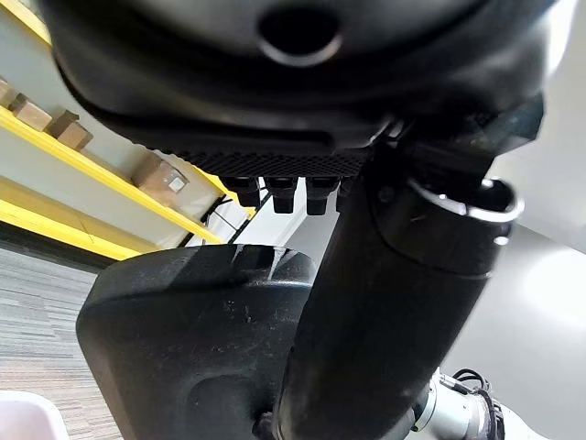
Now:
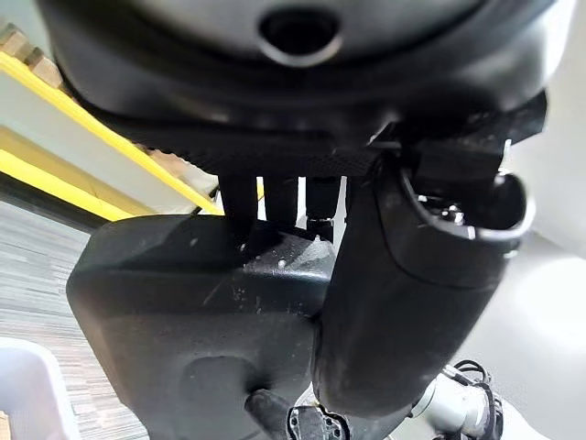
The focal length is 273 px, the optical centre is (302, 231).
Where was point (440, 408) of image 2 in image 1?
[443, 418]
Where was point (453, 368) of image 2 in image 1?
[452, 379]
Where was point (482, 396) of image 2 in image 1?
[482, 403]
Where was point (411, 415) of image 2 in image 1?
[416, 429]
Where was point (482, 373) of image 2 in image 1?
[480, 381]
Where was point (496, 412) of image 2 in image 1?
[497, 418]
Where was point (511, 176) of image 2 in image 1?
on the gripper
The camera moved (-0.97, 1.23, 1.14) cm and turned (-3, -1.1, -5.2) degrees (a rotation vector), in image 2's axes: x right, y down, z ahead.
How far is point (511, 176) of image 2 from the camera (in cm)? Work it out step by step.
Match in image 1: it moves with the camera, so can't triangulate
Depth by eye: about 6.1 cm
